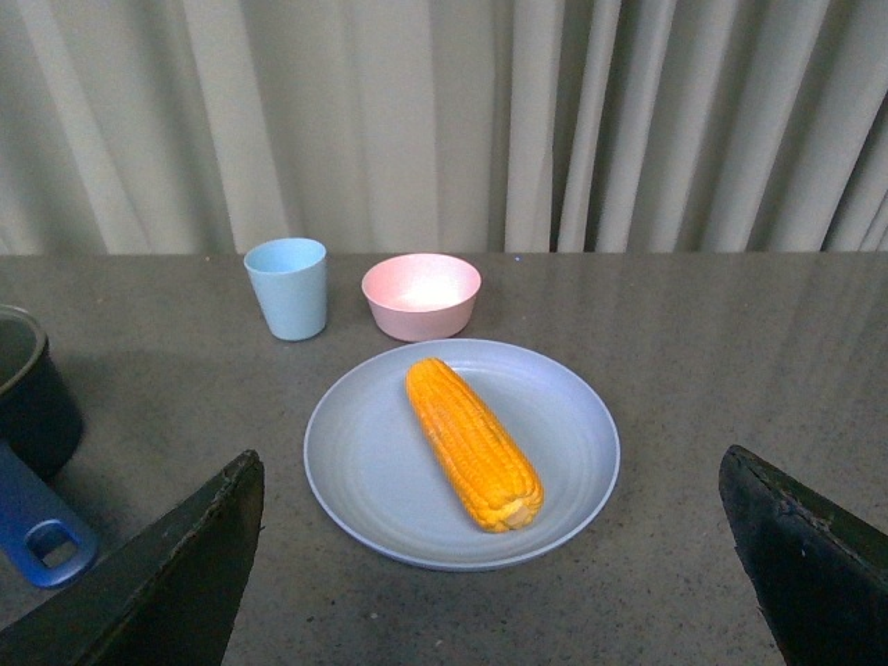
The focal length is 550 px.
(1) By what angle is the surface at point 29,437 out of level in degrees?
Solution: 84
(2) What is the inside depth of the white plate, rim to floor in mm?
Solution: 24
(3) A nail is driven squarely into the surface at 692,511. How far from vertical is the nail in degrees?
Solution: 0
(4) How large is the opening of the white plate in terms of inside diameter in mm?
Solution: 213
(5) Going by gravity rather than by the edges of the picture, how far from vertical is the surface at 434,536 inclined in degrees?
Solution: 88
